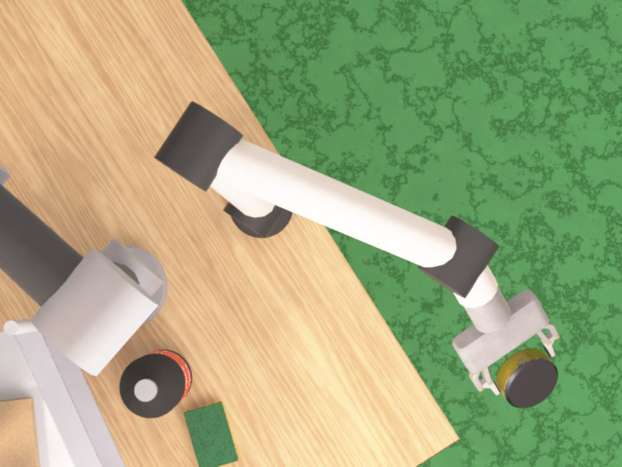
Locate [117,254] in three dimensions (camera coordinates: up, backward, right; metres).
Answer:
(-0.029, -2.245, -0.276)

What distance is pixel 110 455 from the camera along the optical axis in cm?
242.3

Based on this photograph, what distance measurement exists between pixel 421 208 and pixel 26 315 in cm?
117.9

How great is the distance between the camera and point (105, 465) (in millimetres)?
2423

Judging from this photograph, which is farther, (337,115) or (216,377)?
(337,115)

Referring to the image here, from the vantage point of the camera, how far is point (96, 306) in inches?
68.11

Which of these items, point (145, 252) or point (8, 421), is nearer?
point (8, 421)

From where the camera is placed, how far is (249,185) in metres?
1.919

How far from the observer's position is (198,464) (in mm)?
2406

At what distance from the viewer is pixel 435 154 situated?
3391 millimetres

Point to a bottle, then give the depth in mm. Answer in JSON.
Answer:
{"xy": [155, 383], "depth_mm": 2148}

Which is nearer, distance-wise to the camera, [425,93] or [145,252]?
[145,252]

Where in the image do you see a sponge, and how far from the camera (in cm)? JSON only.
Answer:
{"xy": [211, 435], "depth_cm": 240.8}

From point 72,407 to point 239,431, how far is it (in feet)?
1.047

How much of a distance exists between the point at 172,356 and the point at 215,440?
169 millimetres

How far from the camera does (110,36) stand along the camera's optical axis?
2.458m

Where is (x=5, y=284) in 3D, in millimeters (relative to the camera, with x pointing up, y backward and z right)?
(-79, -2442, -474)

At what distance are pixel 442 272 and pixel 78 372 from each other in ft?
2.217

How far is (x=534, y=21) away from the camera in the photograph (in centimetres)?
340.4
